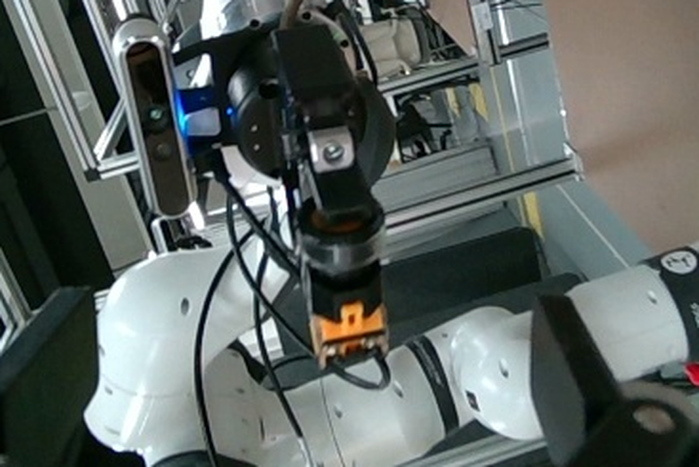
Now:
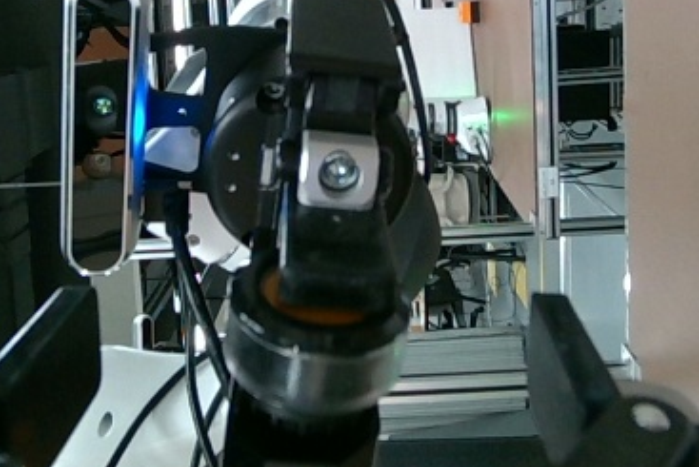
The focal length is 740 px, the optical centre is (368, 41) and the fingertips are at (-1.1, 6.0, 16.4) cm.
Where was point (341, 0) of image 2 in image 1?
[306, 37]
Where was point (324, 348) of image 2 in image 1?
[348, 242]
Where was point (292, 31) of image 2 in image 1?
[289, 70]
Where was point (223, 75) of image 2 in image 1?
[226, 70]
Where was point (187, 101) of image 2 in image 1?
[204, 91]
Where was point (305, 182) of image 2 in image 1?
[317, 160]
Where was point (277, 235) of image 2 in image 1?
[307, 188]
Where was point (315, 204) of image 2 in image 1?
[324, 171]
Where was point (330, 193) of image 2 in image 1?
[330, 162]
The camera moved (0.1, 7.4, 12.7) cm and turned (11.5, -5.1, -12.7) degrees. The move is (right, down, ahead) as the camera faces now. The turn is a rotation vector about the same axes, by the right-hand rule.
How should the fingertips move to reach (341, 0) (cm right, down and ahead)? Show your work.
In image 1: (306, 37)
Lens distortion: small
With the camera's turn undone = (306, 37) rotated by (-11.5, 5.1, 12.7) degrees = (357, 179)
Parallax in y = 179 - 0 = 179 px
Pixels from centre = 179 - 41 = 138 px
Depth = (focal length * move down - pixels from centre * move ahead) / parallax = (740 * 7.4 - 138 * 12.7) / 179 = (5476 - 1752.6) / 179 = 3723.4 / 179 = 20.8 cm
Right of the camera = (x - centre x) * depth / focal length = (341 - 368) * 20.8 / 740 = -0.8 cm
Down from the camera = (y - centre y) * depth / focal length = (0 - 41) * 20.8 / 740 = -1.2 cm
From the fingertips = (right, down, depth) - fingertips = (-0.8, -1.2, 20.8) - (-1.1, 6.0, 16.4) = (0.3, -7.2, 4.4) cm
Between the fingers? no
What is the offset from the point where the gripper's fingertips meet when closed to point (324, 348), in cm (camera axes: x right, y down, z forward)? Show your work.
In image 1: (348, 242)
Lens distortion: small
With the camera's turn undone = (348, 242) rotated by (-11.5, 5.1, 12.7) degrees = (350, 409)
Parallax in y = 409 - 348 = 61 px
Pixels from centre = 409 - 41 = 368 px
Depth = (focal length * move down - pixels from centre * move ahead) / parallax = (740 * 7.4 - 368 * 12.7) / 61 = (5476 - 4673.6) / 61 = 802.4 / 61 = 13.2 cm
Right of the camera = (x - centre x) * depth / focal length = (324 - 368) * 13.2 / 740 = -0.8 cm
Down from the camera = (y - centre y) * depth / focal length = (348 - 41) * 13.2 / 740 = 5.5 cm
From the fingertips = (right, down, depth) - fingertips = (-0.8, 5.5, 13.2) - (-1.1, 6.0, 16.4) = (0.3, -0.5, -3.2) cm
Between the fingers? maybe
